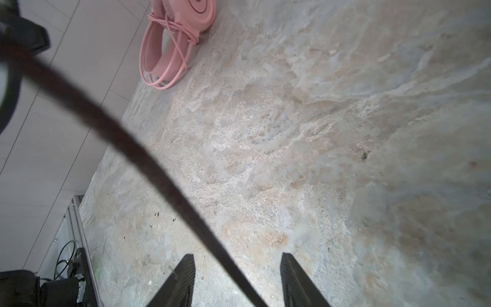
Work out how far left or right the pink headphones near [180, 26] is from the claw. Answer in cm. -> left by 10
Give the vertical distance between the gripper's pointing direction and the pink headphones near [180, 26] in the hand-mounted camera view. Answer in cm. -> up by 16
